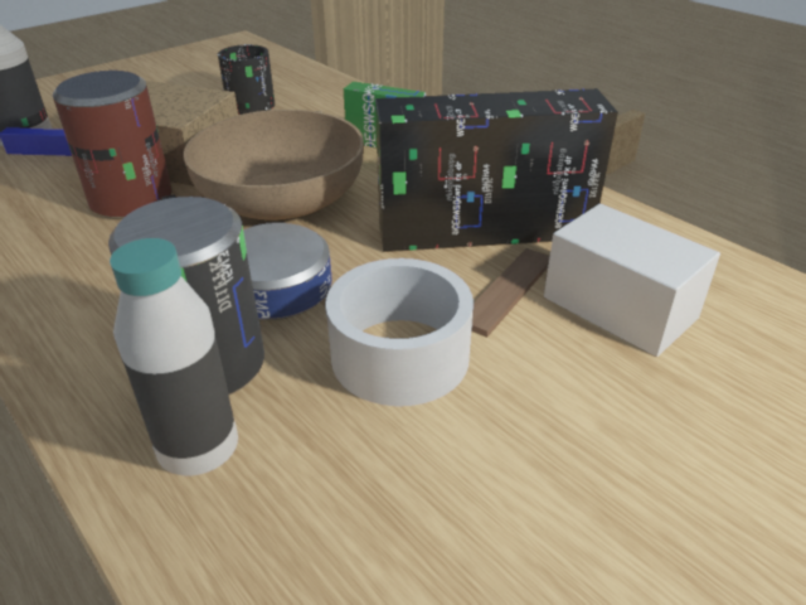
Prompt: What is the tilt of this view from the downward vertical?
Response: 52°

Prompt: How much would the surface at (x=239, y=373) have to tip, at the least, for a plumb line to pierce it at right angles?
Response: 90°

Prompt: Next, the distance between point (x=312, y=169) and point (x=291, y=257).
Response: 0.197 m

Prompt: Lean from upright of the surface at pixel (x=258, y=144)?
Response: 34°

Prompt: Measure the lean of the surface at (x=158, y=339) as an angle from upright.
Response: 22°

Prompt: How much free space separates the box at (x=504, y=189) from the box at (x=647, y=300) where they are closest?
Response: 0.037 m

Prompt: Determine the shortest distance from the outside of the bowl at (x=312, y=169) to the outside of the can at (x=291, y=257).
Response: 0.025 m

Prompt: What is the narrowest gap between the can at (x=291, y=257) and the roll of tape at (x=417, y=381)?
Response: 0.033 m

